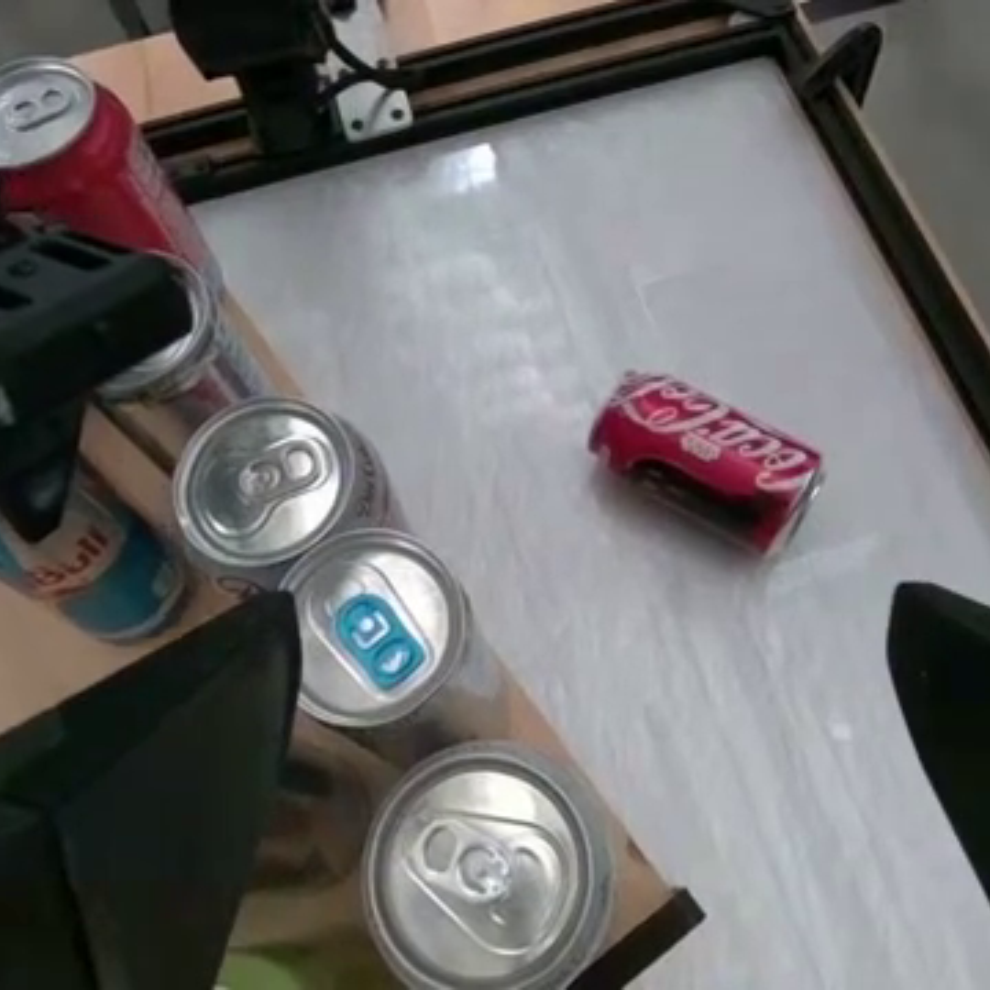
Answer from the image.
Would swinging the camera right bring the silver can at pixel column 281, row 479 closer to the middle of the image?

no

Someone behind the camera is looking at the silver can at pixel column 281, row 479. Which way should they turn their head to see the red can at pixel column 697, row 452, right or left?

right

